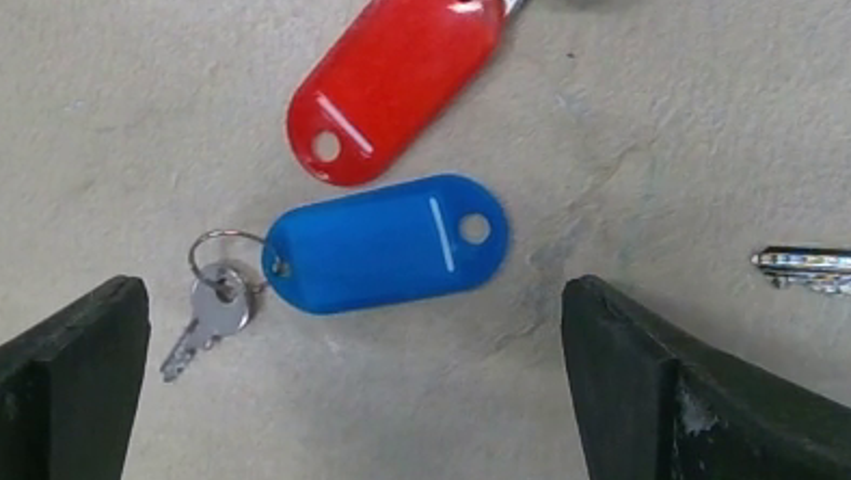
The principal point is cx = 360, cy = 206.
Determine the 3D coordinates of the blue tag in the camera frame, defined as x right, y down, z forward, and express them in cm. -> (1.1, 0.6, 15.8)
